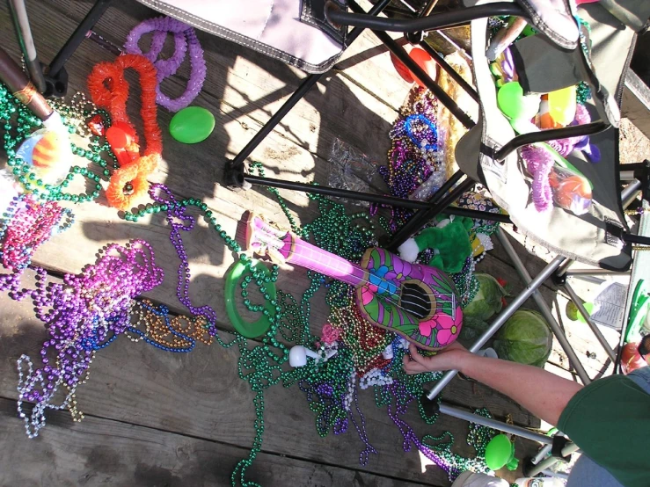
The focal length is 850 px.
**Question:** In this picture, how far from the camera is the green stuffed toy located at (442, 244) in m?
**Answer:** Approximately 2.23 m

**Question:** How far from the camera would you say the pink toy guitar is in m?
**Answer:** Approximately 2.05 m

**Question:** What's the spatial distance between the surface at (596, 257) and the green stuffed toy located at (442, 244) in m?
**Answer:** Approximately 0.43 m

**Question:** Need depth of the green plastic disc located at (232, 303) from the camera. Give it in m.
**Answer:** Approximately 1.95 m

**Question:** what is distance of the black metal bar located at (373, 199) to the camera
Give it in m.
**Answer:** Approximately 2.03 m

